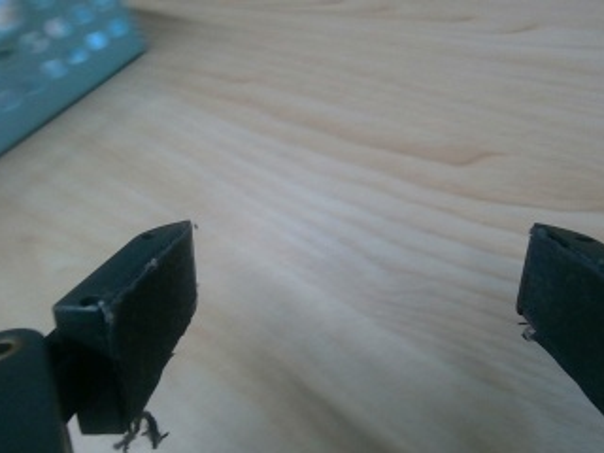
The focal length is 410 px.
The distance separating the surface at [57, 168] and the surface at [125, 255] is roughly 6 in.
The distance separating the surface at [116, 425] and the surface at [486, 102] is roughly 7 in.
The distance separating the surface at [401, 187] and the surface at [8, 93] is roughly 8 in.
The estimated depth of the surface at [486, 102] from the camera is 7 in.
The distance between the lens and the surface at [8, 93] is 8 in.
